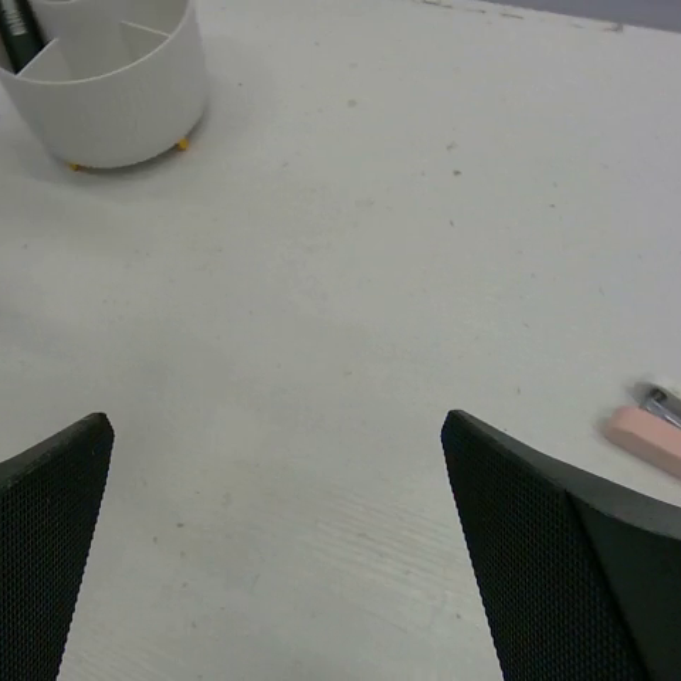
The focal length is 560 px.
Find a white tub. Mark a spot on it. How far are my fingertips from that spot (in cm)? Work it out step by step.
Where the fingertips would meet: pixel (276, 416), depth ≈ 14.9 cm
White tub: pixel (108, 85), depth ≈ 35.5 cm
Ahead = object depth − fingertip depth = 35.5 − 14.9 = 20.6 cm
Right of the fingertips ≈ -11.0 cm
Down from the fingertips ≈ -18.7 cm
Straight-line distance = √(ahead² + right² + down²) = √(20.6² + (-11.0)² + (-18.7)²) = 29.9 cm
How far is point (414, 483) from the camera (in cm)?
31.5
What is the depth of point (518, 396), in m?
0.33
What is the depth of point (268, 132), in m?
0.45
